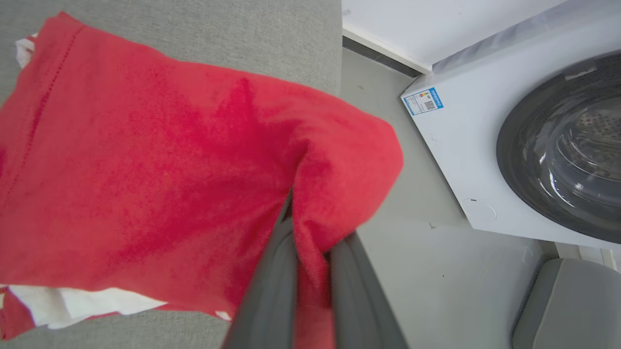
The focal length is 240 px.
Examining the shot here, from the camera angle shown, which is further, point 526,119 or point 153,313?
point 526,119

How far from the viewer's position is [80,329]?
14.0cm

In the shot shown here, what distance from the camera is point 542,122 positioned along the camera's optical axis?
1.626 ft

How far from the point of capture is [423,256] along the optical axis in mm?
741

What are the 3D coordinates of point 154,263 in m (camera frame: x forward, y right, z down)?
(0.133, -0.088, 0.053)

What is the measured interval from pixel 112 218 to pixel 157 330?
0.093 meters

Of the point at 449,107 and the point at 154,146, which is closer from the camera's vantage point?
the point at 154,146

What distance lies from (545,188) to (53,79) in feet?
2.859

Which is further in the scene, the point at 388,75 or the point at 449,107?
the point at 388,75

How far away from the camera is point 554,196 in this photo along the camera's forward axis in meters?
0.574

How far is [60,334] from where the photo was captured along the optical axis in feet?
0.443

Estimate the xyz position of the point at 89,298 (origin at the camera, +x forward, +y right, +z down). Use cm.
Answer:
(13.2, -12.8, 7.4)

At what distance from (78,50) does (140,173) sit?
7.3 centimetres

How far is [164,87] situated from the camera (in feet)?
0.443

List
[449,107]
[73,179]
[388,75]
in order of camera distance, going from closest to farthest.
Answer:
[73,179] → [449,107] → [388,75]

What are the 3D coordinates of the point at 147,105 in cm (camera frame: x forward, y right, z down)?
(13.3, -9.1, -3.7)

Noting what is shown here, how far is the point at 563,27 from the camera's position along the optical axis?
406 mm

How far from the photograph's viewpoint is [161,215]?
0.442 ft

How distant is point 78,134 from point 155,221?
0.199ft

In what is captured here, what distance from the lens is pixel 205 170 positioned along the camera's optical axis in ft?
0.463

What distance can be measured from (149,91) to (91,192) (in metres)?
0.063

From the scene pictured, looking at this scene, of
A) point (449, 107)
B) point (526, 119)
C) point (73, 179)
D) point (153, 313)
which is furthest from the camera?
point (449, 107)

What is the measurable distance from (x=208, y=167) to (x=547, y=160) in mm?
736
